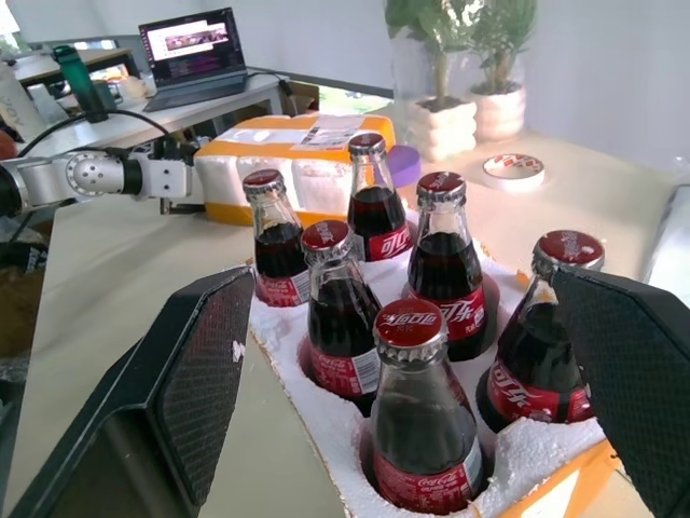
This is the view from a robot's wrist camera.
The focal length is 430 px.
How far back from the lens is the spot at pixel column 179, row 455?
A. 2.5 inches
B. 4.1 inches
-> A. 2.5 inches
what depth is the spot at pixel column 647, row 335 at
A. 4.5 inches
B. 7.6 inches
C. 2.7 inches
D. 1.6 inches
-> C. 2.7 inches
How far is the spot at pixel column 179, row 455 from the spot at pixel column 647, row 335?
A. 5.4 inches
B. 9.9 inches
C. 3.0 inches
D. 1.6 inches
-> C. 3.0 inches
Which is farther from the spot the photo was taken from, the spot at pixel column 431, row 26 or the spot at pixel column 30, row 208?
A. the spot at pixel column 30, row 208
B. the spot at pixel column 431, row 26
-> B. the spot at pixel column 431, row 26
